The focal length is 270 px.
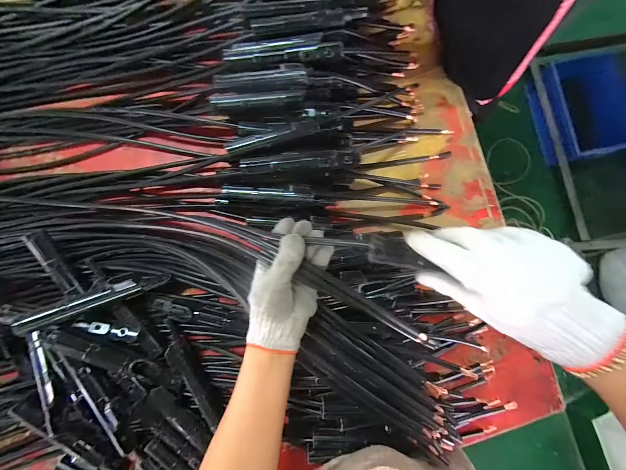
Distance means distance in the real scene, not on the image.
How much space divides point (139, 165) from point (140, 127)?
6.9 cm

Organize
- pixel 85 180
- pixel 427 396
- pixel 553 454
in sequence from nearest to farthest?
pixel 427 396 < pixel 85 180 < pixel 553 454

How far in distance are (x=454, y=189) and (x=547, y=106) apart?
1.363 metres

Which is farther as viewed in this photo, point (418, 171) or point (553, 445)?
point (553, 445)

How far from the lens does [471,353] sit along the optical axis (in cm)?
51.3

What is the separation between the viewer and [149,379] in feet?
1.391

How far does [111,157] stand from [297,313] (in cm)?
47.4

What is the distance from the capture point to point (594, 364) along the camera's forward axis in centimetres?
20.0

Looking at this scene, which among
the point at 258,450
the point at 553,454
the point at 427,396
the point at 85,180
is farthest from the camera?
the point at 553,454

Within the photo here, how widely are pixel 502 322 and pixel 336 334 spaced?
21.6 cm

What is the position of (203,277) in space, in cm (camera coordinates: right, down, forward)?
(-18.3, 7.1, 45.3)

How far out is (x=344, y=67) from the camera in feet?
1.675

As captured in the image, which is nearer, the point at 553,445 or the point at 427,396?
the point at 427,396

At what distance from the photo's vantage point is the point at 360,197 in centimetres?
53.8

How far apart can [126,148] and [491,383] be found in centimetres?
82.2

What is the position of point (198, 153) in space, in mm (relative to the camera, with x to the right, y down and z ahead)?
(-220, -158, 524)

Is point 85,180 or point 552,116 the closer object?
point 85,180

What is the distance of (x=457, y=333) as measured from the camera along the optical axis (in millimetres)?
457

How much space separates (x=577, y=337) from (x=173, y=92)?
0.646 m

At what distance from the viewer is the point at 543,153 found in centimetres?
142.7

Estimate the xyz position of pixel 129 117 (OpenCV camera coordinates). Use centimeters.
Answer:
(-33.2, -21.2, 49.2)

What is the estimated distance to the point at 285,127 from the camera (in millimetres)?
449

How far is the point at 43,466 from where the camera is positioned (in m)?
0.448
